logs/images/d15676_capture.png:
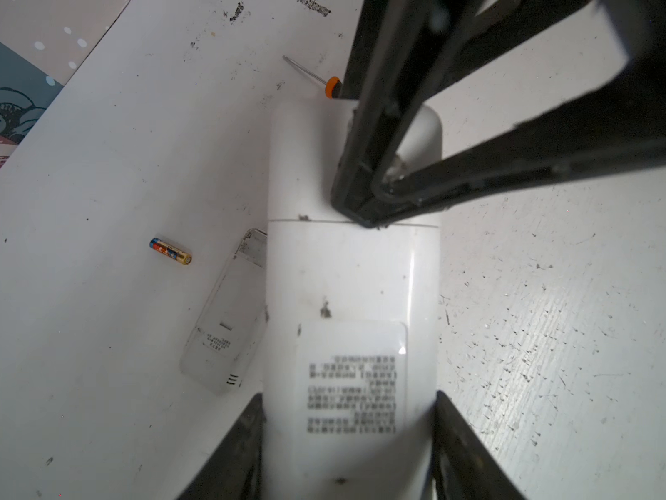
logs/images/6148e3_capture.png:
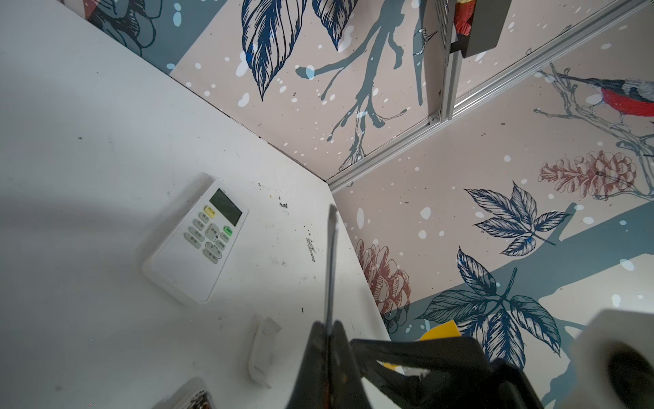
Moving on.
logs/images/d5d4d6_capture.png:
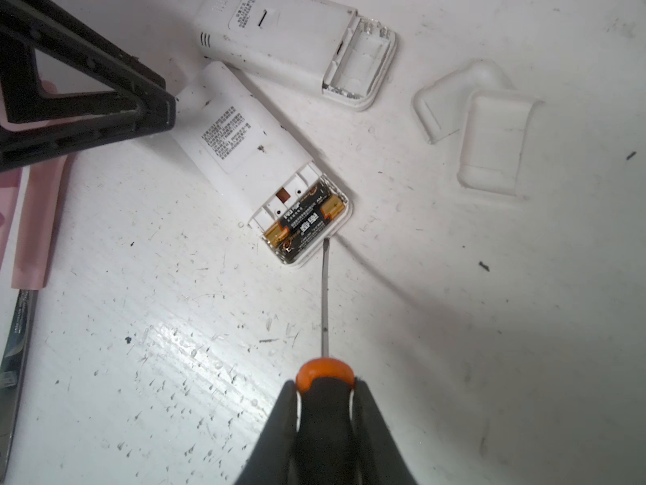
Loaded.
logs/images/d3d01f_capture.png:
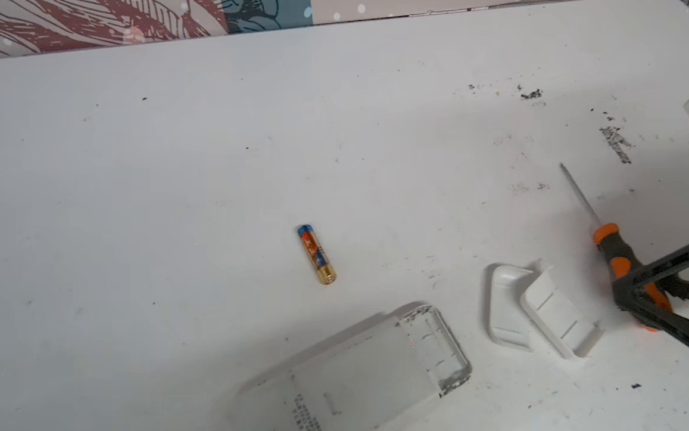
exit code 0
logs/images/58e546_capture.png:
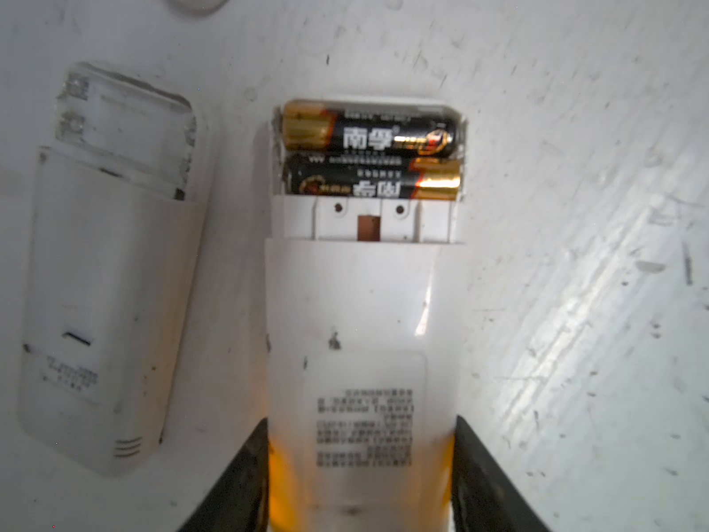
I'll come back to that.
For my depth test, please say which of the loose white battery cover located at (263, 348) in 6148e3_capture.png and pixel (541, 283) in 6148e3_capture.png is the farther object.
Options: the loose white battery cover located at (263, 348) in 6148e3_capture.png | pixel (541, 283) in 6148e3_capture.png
pixel (541, 283) in 6148e3_capture.png
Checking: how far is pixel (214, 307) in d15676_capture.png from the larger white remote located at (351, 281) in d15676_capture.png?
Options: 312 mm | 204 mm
204 mm
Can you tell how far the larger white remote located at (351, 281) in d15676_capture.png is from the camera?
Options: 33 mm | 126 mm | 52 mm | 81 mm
81 mm
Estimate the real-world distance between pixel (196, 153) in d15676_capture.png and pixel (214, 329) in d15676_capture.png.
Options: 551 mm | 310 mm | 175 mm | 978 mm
175 mm
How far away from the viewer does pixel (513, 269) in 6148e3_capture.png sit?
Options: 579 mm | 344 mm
579 mm
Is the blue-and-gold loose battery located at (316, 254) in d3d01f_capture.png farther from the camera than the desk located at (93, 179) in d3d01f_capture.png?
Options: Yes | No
No
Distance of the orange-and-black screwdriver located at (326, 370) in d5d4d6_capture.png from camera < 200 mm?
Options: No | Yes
Yes
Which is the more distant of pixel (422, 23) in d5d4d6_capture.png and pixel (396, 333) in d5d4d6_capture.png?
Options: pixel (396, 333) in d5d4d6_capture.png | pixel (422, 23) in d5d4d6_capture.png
pixel (422, 23) in d5d4d6_capture.png
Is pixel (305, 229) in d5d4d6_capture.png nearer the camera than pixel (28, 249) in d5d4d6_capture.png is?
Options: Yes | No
Yes
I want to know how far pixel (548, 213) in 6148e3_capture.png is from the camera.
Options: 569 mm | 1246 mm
569 mm
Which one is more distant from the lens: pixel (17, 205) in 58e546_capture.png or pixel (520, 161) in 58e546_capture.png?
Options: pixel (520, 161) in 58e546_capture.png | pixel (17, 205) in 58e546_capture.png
pixel (17, 205) in 58e546_capture.png
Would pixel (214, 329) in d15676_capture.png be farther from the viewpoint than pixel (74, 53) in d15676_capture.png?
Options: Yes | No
No
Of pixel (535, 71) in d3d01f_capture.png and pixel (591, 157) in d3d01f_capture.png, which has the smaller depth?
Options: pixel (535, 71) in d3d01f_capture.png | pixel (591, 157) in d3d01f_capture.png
pixel (591, 157) in d3d01f_capture.png
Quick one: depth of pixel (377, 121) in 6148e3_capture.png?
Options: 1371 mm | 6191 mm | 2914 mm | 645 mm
645 mm
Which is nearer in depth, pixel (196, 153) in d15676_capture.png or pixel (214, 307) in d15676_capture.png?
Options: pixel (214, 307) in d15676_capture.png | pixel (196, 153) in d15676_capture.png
pixel (214, 307) in d15676_capture.png
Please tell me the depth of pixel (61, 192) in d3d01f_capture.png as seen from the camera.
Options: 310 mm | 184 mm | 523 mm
310 mm
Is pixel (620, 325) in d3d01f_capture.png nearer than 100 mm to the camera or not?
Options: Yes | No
No
